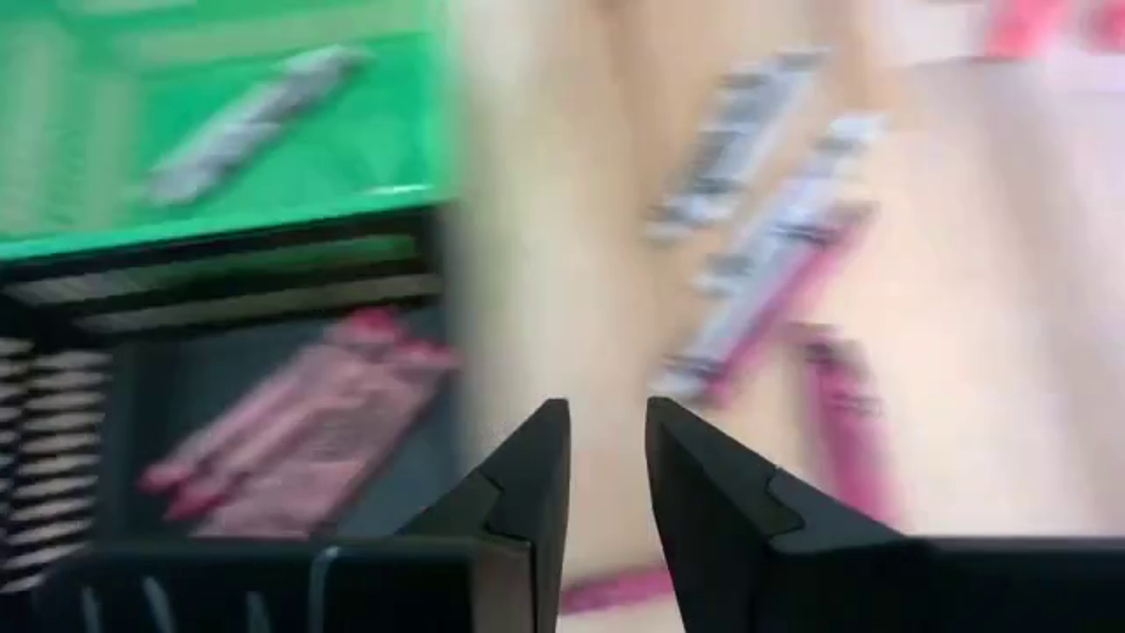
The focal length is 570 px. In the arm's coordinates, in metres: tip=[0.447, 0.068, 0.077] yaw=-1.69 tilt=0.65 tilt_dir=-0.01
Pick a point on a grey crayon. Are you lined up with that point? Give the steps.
Grey crayon: at (248, 120)
Spot straight below the gripper: (613, 446)
Error right in the image: about -0.136 m
Error up in the image: about 0.120 m
Image right, in the arm's axes = (cos(yaw), sin(yaw)) = (cos(-1.69), sin(-1.69)) = (-0.119, -0.993)
Image up, in the arm's axes = (-sin(yaw), cos(yaw)) = (0.993, -0.119)
Move = error right * image right + error up * image up = -0.136 * (-0.119, -0.993) + 0.120 * (0.993, -0.119) = (0.135, 0.121) m
Target = tip + move = (0.447, 0.068) + (0.135, 0.121) = (0.582, 0.189) m
Length of the move = sqrt(0.135^2 + 0.121^2) = 0.181 m
Lined up (within 0.02 m)? 0.181 >= 0.02, so no
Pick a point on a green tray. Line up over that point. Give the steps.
Green tray: at (106, 106)
Spot straight below the gripper: (613, 446)
Error right in the image: about -0.187 m
Error up in the image: about 0.123 m
Image right, in the arm's axes = (cos(yaw), sin(yaw)) = (cos(-1.69), sin(-1.69)) = (-0.119, -0.993)
Image up, in the arm's axes = (-sin(yaw), cos(yaw)) = (0.993, -0.119)
Move = error right * image right + error up * image up = -0.187 * (-0.119, -0.993) + 0.123 * (0.993, -0.119) = (0.144, 0.171) m
Target = tip + move = (0.447, 0.068) + (0.144, 0.171) = (0.591, 0.239) m
Length of the move = sqrt(0.144^2 + 0.171^2) = 0.224 m
Already lined up (within 0.02 m)? 0.224 >= 0.02, so no
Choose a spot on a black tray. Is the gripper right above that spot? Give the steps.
Black tray: at (106, 442)
Spot straight below the gripper: (613, 446)
Error right in the image: about -0.170 m
Error up in the image: about 0.000 m
Image right, in the arm's axes = (cos(yaw), sin(yaw)) = (cos(-1.69), sin(-1.69)) = (-0.119, -0.993)
Image up, in the arm's axes = (-sin(yaw), cos(yaw)) = (0.993, -0.119)
Move = error right * image right + error up * image up = -0.170 * (-0.119, -0.993) + 0.000 * (0.993, -0.119) = (0.020, 0.169) m
Target = tip + move = (0.447, 0.068) + (0.020, 0.169) = (0.467, 0.237) m
Length of the move = sqrt(0.020^2 + 0.169^2) = 0.170 m
Lined up (within 0.02 m)? 0.170 >= 0.02, so no
